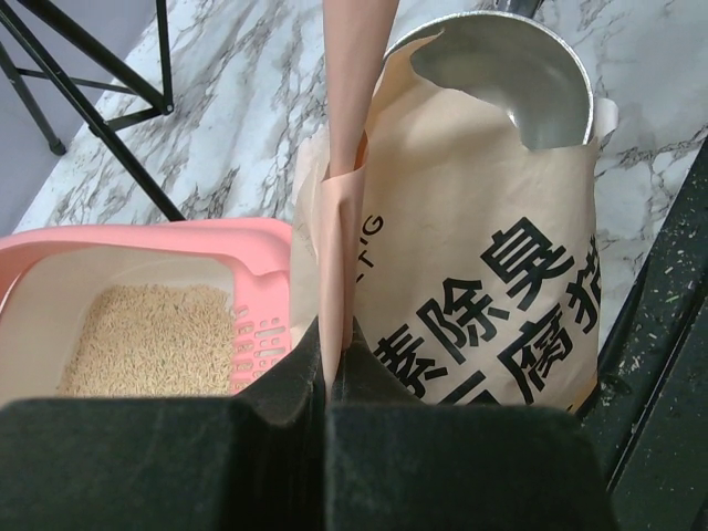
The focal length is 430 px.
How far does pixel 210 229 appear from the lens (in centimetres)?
31.7

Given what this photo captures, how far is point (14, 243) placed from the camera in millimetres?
323

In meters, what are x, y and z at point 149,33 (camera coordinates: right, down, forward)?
(-0.303, -0.347, 0.627)

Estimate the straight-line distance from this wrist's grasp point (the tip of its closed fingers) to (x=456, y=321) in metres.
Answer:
0.041

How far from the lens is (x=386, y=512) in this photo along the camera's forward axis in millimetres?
29

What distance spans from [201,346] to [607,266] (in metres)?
0.338

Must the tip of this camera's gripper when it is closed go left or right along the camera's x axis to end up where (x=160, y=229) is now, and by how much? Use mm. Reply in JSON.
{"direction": "left", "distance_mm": 136}

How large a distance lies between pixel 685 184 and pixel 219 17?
0.562 meters

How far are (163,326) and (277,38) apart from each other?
0.353m

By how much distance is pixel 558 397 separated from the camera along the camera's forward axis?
0.159 m

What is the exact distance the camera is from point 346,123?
0.086 metres

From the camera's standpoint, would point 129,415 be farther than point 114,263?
No

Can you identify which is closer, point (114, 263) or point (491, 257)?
point (491, 257)

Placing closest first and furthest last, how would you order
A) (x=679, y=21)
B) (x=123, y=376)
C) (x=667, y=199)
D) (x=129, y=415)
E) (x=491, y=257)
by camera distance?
1. (x=129, y=415)
2. (x=491, y=257)
3. (x=667, y=199)
4. (x=679, y=21)
5. (x=123, y=376)

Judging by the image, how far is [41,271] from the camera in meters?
0.406

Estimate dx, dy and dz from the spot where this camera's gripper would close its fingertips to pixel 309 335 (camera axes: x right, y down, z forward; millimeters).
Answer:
(-7, -1, -28)

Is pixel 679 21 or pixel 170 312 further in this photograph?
pixel 170 312

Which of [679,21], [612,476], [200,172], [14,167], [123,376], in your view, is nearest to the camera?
[612,476]

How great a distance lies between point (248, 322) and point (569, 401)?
19.6cm

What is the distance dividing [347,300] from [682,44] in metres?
0.369

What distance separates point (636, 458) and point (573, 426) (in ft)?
0.938

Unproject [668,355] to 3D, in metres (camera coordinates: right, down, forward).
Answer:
(0.199, 0.054, 0.274)

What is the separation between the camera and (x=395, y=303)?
14.8 cm

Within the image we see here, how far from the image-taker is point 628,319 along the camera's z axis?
11.29 inches

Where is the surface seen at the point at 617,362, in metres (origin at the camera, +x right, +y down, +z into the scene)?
(0.174, 0.061, 0.286)

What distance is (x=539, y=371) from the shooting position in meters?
0.154

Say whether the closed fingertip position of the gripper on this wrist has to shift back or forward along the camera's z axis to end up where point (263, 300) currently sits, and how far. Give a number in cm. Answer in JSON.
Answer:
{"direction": "forward", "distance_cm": 13.1}
